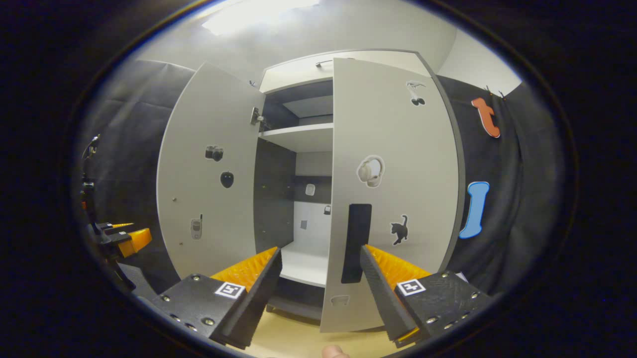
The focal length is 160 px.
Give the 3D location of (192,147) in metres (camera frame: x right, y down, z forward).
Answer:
(-0.240, -0.075, 0.226)

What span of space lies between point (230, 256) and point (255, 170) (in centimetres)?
28.1

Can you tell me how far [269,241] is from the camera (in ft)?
1.652

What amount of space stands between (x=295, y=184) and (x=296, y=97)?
1.319 feet

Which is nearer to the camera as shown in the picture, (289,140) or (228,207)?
(228,207)

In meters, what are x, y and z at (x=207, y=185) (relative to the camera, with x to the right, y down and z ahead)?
(-0.229, 0.009, 0.268)

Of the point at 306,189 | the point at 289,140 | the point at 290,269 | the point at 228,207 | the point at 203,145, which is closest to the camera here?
the point at 203,145

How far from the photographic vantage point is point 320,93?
0.415m

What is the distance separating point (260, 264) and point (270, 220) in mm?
430

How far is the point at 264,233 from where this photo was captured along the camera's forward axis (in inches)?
18.76

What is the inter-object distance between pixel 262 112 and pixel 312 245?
24.65 inches

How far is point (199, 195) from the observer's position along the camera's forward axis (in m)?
0.249

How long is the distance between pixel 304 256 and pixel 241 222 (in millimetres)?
278

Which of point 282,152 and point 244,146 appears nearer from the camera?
point 244,146

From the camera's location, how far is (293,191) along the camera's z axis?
673mm

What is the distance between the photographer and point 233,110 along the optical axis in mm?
306

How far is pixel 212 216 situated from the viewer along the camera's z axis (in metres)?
0.278

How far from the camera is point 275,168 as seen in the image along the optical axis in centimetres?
53.3

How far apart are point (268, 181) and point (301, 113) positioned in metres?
0.345

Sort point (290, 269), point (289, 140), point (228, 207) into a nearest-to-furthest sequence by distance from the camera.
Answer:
point (228, 207) < point (290, 269) < point (289, 140)

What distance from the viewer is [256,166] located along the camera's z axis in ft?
1.424

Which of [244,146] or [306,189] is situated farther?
[306,189]

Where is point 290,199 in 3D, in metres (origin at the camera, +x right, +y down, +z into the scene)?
(-0.118, 0.084, 0.651)
